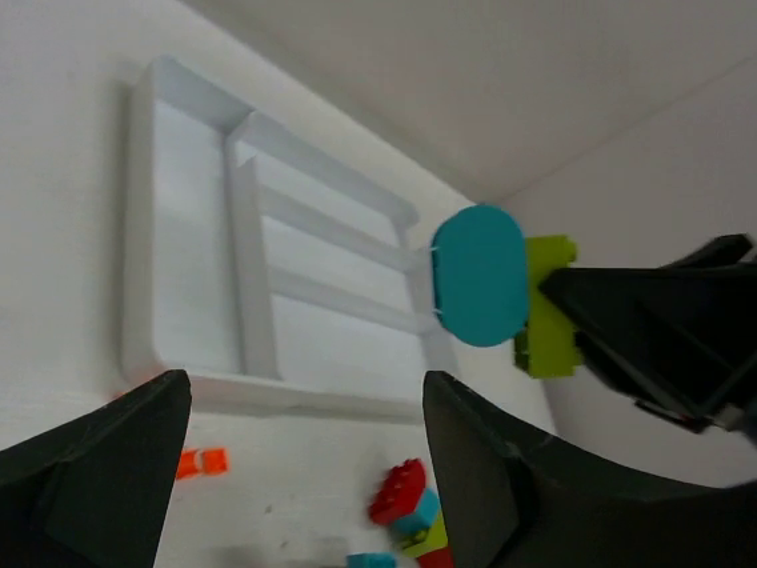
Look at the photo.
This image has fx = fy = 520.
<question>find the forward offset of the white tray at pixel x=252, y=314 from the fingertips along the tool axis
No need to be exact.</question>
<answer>7 in</answer>
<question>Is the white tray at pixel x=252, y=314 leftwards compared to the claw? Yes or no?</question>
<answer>yes</answer>
